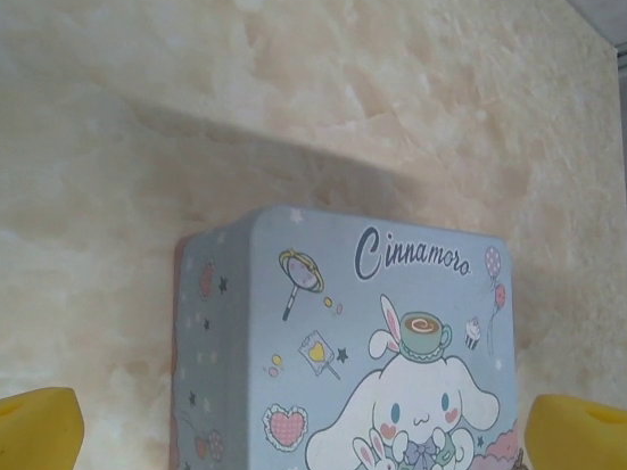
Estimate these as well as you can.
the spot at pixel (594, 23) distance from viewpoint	66cm
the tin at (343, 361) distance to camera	17cm
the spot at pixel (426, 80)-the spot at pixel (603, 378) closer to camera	The spot at pixel (426, 80)
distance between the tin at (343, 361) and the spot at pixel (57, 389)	11cm
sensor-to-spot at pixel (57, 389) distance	8cm
